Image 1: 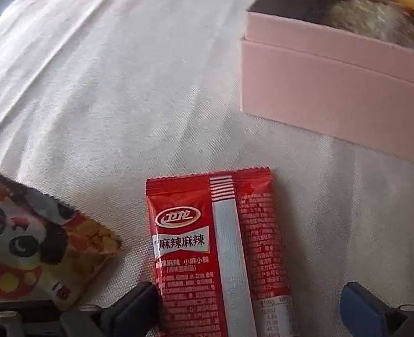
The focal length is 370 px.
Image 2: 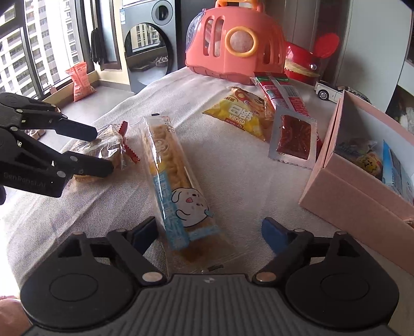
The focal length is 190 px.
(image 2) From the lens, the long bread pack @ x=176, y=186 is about 14.6 cm away.
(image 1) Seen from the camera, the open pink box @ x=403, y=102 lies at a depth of 16.4 cm.
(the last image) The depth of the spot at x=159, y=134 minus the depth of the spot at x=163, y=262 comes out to 5.9 cm.
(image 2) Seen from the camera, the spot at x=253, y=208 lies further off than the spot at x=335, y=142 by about 4.3 cm.
